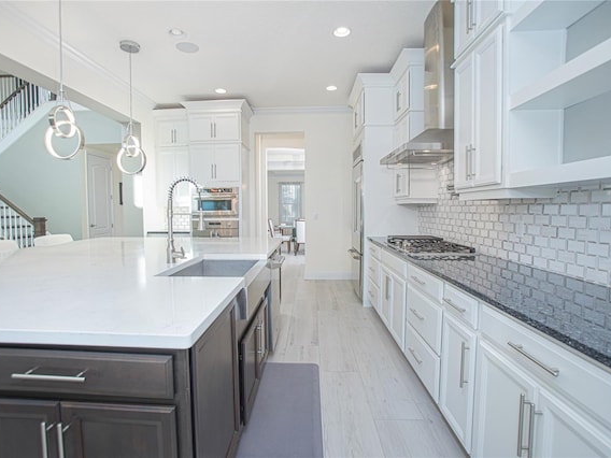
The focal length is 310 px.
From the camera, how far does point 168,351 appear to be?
0.84m

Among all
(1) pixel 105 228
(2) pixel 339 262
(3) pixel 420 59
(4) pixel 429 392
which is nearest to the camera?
(4) pixel 429 392

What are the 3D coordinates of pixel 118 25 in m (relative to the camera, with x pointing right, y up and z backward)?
(-1.80, 1.96, -2.94)

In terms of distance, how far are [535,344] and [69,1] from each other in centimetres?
392

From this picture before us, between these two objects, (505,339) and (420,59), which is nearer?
(505,339)

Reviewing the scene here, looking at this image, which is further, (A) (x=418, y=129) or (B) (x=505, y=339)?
(A) (x=418, y=129)

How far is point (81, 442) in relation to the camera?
0.85 meters

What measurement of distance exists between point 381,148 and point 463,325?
2.79m

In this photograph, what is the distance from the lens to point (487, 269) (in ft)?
5.99

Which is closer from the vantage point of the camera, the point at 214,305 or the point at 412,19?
the point at 214,305

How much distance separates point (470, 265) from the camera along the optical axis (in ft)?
6.44

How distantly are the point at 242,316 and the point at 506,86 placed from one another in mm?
1749

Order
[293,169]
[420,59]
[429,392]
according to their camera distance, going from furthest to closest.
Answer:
1. [293,169]
2. [420,59]
3. [429,392]

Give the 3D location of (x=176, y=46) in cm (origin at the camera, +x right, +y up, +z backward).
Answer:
(-140, 198, -335)

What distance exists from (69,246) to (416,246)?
286 cm

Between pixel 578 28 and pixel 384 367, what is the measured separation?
7.65ft

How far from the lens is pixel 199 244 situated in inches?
111

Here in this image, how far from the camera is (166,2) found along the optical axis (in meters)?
2.64

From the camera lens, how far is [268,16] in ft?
9.33

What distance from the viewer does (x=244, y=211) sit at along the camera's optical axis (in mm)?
5112

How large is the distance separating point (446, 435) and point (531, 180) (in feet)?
4.60

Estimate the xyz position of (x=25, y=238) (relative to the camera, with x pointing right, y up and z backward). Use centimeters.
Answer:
(-480, -16, -515)

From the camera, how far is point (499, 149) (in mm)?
1671
